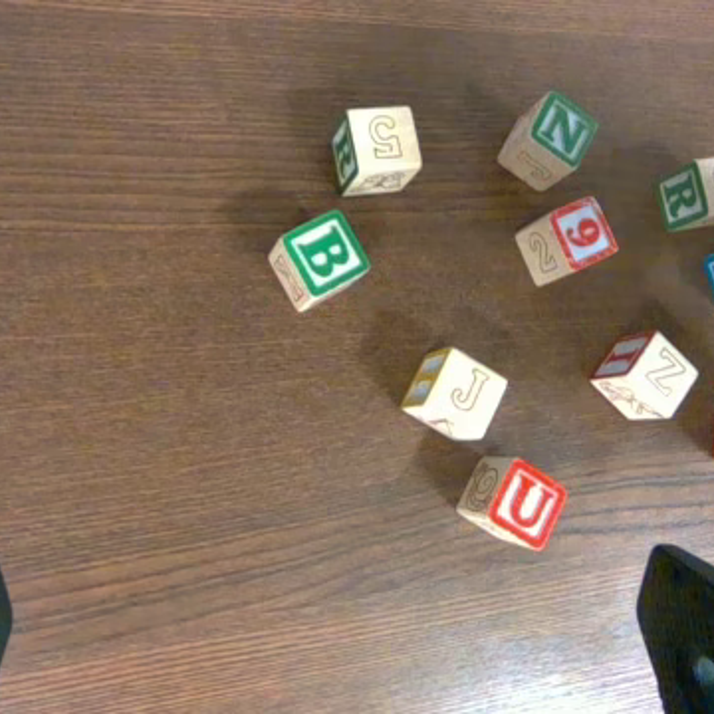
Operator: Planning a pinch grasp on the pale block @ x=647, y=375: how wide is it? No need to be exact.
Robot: about 4 cm
